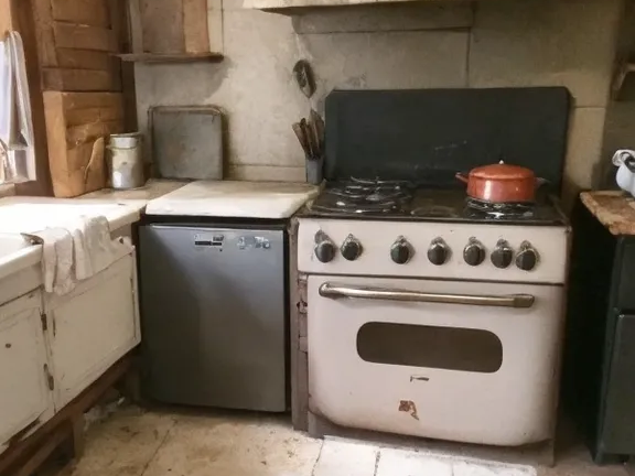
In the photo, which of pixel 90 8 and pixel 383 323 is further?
pixel 90 8

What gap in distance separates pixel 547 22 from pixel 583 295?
100 centimetres

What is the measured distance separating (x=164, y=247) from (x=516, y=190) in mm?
1180

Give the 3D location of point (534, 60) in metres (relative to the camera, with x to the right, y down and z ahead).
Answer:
(0.80, -0.65, 2.46)

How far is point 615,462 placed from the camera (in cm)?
219

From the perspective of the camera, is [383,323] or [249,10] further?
[249,10]

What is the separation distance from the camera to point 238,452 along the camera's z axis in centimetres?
225

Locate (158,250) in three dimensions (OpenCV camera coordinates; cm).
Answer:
(-55, 4, 230)

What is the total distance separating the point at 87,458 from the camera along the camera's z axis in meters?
2.19

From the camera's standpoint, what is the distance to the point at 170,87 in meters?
2.80

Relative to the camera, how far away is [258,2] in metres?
2.21

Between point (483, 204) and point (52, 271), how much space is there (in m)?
1.30

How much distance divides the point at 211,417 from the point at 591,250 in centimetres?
148

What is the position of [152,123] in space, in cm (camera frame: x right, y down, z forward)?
(-70, -49, 282)

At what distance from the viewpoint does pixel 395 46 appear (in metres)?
2.56

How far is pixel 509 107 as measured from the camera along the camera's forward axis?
8.16ft

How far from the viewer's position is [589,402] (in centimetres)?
226

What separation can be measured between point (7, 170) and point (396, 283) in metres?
1.49

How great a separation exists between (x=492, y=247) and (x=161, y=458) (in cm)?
128

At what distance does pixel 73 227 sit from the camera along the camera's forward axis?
1926 millimetres

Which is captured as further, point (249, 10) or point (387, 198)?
point (249, 10)
